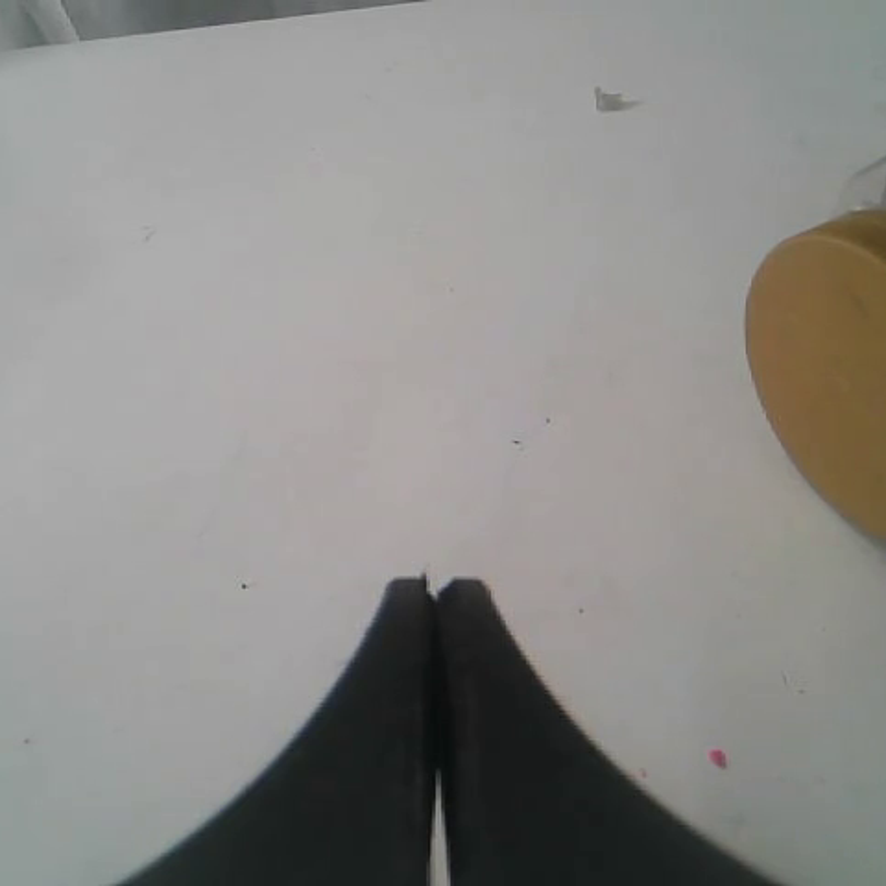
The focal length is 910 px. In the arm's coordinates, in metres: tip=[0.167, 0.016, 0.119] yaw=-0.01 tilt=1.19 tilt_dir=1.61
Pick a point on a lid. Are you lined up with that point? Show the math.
Lid: at (879, 323)
Where the gripper would land, going straight down: below the image
Error right in the image ≈ 0.106 m
Error up in the image ≈ 0.112 m
Image right, in the arm's axes = (cos(yaw), sin(yaw)) = (cos(-0.01), sin(-0.01)) = (1.000, -0.010)
Image up, in the arm's axes = (-sin(yaw), cos(yaw)) = (0.010, 1.000)
Move = error right · image right + error up · image up = 0.106 · (1.000, -0.010) + 0.112 · (0.010, 1.000) = (0.107, 0.111) m
New position = tip + move = (0.167, 0.016) + (0.107, 0.111) = (0.274, 0.127) m
Length of the move = √(0.107² + 0.111²) = 0.154 m
Lined up (within 0.02 m)? 0.154 ≥ 0.02, so no
